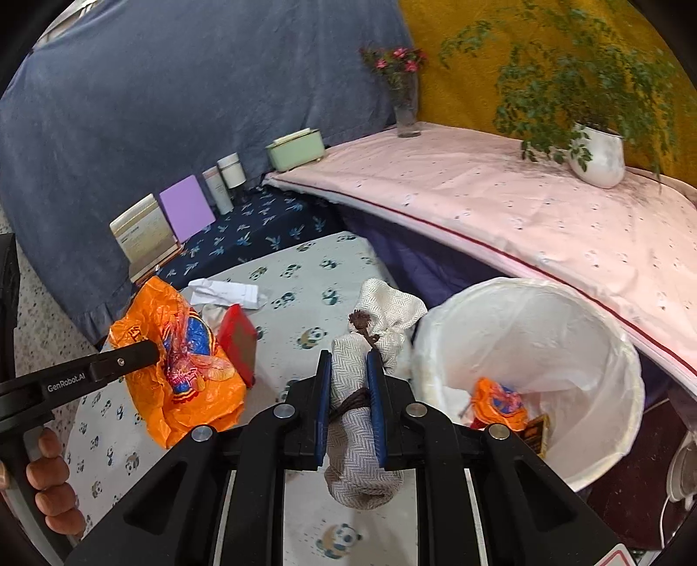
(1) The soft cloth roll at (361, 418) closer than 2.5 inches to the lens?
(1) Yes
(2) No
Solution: 2
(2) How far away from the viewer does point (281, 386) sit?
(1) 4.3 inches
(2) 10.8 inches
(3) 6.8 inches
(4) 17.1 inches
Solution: 2
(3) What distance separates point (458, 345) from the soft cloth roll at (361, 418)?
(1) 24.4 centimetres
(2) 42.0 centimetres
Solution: 1
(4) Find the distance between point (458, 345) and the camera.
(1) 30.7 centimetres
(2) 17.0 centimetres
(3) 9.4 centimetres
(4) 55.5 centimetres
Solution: 1
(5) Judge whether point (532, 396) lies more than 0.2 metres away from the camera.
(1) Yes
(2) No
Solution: 1
